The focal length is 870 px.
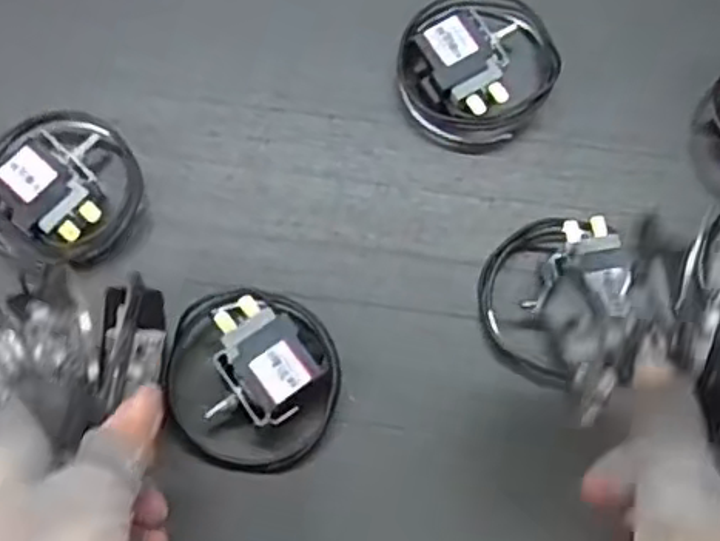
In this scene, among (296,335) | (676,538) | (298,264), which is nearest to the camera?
(676,538)

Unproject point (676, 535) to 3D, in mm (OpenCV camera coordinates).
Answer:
(99, 83, 271)

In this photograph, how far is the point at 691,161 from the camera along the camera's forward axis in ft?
1.56

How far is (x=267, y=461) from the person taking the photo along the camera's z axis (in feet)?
1.35

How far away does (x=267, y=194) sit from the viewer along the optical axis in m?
0.46

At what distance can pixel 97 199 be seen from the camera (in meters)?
0.45

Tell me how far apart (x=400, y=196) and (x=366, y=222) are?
2.4 centimetres

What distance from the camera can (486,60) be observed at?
460mm

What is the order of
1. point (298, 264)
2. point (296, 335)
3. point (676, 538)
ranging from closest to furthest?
point (676, 538) → point (296, 335) → point (298, 264)

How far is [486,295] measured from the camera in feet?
1.45

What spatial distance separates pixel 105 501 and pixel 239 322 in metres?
0.12

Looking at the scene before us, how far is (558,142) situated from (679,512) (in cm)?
25.2

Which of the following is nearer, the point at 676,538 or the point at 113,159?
the point at 676,538

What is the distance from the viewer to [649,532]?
0.28m

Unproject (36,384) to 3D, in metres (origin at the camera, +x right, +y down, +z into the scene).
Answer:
(-0.128, 0.045, 0.342)

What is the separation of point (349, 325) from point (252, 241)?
0.07 metres

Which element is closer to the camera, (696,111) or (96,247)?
(96,247)

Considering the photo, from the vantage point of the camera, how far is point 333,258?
0.46 m

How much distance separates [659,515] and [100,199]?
1.017ft

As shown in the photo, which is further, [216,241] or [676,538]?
[216,241]

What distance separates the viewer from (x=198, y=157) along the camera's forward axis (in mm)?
468

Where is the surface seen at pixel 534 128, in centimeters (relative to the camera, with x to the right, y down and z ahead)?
(9.6, -7.9, 48.1)

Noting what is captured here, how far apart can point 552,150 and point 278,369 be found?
0.20 m
